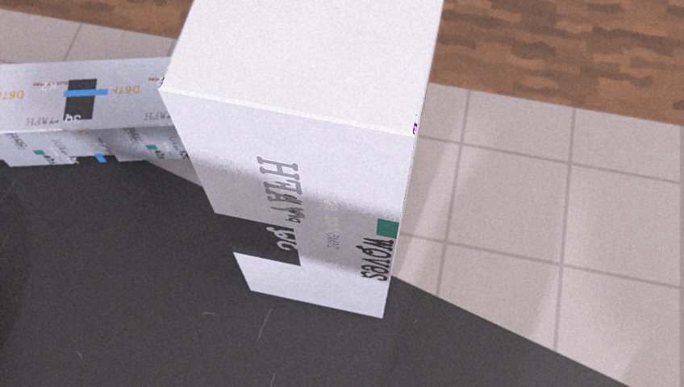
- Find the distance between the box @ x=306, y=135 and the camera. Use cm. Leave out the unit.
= 16.8
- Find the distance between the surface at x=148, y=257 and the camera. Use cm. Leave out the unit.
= 32.6
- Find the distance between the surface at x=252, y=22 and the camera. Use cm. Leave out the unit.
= 17.1
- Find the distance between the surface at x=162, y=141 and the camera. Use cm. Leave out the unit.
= 33.1
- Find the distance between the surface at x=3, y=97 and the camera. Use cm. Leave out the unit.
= 32.5
